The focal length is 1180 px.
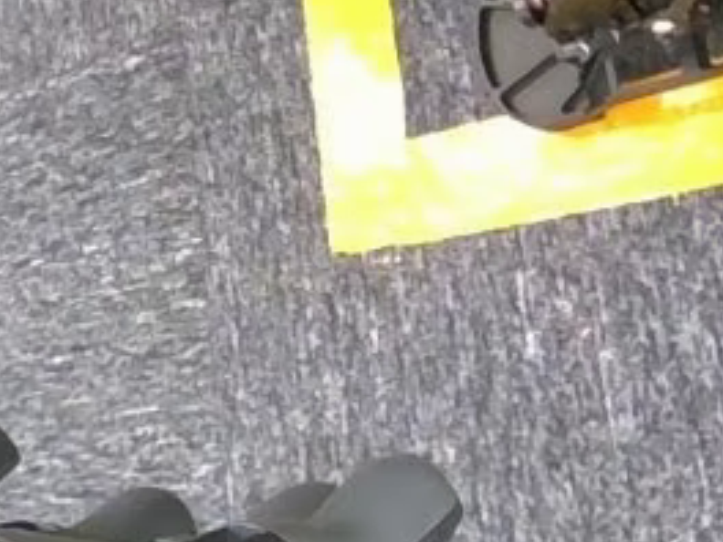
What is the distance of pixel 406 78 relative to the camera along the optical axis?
0.663 meters

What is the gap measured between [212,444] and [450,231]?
0.206 meters

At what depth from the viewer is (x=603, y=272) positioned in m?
0.591

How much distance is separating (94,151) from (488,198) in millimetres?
311

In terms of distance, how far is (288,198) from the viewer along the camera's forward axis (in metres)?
0.705

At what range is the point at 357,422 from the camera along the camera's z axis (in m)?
0.667

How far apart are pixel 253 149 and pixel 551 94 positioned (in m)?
0.206

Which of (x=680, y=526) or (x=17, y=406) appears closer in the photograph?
(x=680, y=526)

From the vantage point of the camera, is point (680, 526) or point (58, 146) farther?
point (58, 146)

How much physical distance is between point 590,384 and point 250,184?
243 millimetres

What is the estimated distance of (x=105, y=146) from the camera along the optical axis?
804 millimetres

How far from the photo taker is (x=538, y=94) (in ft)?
1.957

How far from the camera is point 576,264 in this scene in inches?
23.54

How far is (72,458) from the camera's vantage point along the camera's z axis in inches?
31.56

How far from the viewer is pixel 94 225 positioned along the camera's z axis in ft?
2.636

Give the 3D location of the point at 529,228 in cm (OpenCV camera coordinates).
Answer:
(8.0, -2.2, 61.5)

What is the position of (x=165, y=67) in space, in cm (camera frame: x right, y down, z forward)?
(-13.1, -13.6, 77.6)

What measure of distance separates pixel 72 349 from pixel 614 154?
40.2 centimetres

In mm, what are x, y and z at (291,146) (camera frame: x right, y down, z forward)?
(-44, -75, 708)

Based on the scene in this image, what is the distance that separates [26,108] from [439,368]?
1.328 ft
